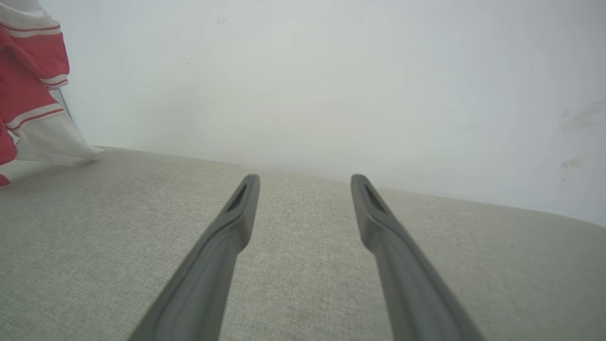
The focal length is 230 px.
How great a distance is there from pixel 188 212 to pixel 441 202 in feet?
1.155

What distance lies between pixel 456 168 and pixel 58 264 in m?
0.651

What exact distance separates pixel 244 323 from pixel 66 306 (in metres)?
0.146

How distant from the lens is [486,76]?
417 mm

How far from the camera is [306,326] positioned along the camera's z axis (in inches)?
6.62

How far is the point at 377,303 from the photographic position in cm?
18.5

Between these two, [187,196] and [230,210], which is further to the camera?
[187,196]

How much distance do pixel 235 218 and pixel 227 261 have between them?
1.5 cm

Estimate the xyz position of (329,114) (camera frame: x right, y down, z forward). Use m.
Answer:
(0.063, -0.122, 0.530)

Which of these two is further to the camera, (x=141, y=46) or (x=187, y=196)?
(x=141, y=46)

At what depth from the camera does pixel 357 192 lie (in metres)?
0.096

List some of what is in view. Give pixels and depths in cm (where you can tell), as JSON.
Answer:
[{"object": "pale wall", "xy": [331, 70], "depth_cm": 48.9}, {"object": "garment", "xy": [29, 70]}]

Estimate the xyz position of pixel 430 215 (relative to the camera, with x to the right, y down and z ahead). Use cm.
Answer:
(16.9, 6.3, 30.1)

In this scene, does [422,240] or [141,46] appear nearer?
[422,240]

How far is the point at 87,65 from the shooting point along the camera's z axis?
0.661 metres

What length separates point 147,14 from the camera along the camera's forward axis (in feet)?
1.786

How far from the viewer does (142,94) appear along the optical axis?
2.140 feet

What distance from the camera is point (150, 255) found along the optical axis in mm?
221
